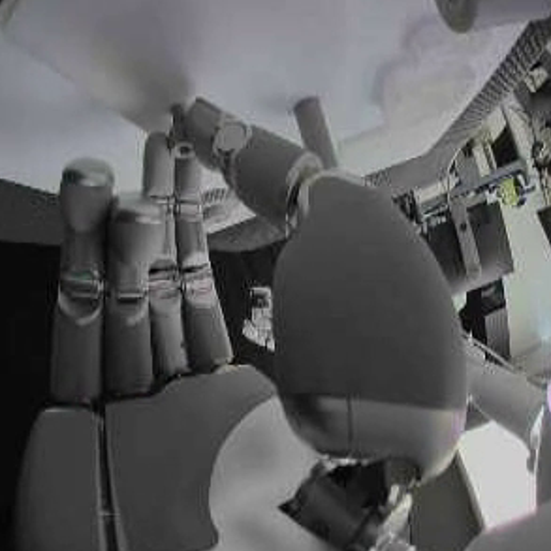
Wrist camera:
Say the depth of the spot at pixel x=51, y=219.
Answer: Estimated at 7.5 in.
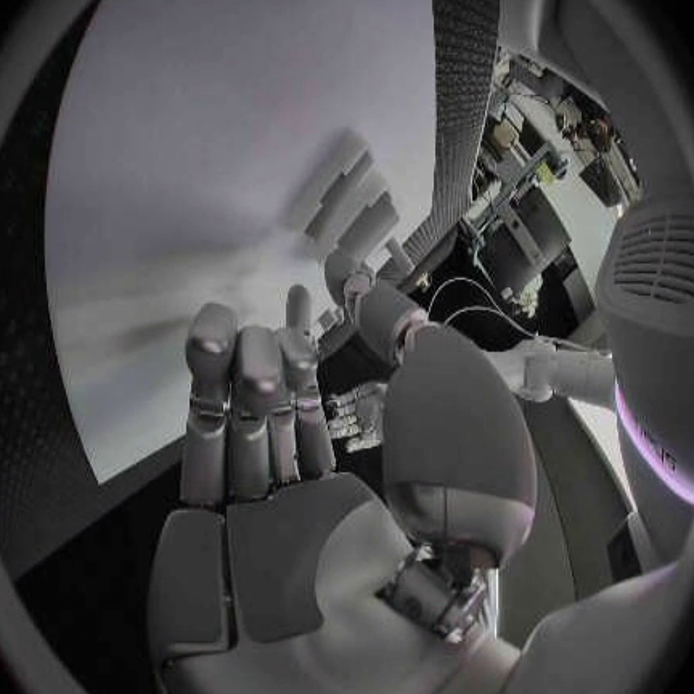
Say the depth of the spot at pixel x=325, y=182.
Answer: Estimated at 4.3 in.
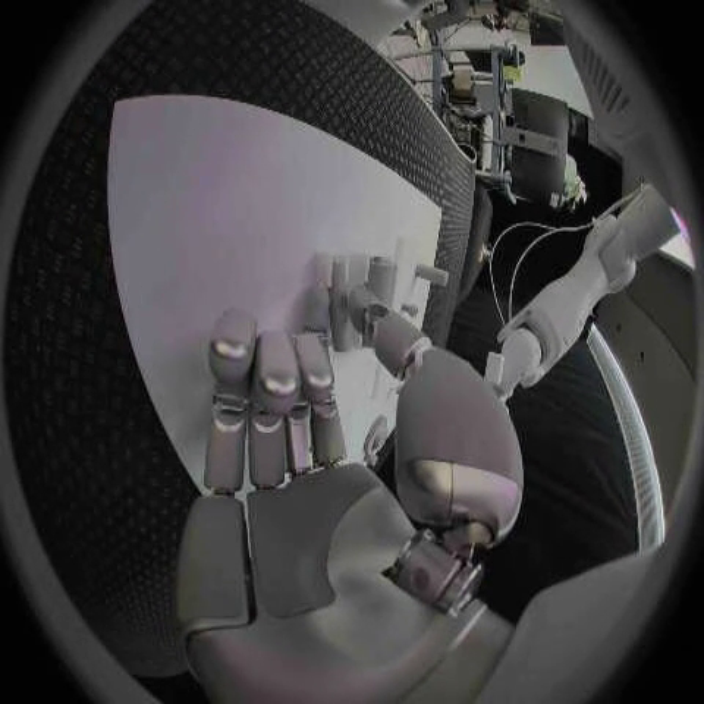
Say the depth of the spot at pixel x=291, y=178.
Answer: Estimated at 3.7 in.
